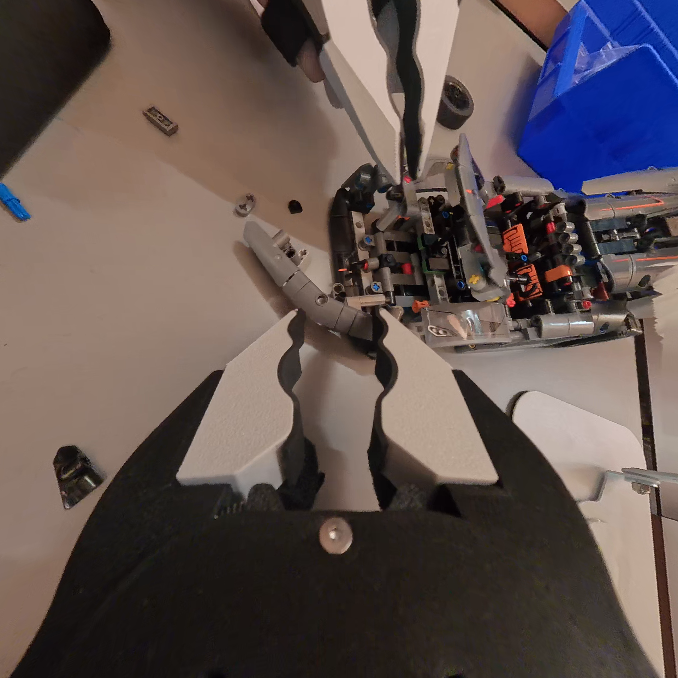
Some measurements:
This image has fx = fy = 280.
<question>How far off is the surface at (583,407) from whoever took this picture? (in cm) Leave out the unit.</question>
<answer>25.1</answer>
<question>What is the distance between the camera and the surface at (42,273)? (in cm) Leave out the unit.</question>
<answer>12.9</answer>
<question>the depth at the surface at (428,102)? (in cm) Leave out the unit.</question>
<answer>13.4</answer>
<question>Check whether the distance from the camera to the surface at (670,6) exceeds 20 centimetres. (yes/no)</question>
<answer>Yes.</answer>
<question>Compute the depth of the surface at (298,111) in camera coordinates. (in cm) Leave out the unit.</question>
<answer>20.3</answer>
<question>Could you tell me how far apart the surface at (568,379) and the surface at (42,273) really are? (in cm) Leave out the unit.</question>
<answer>36.5</answer>
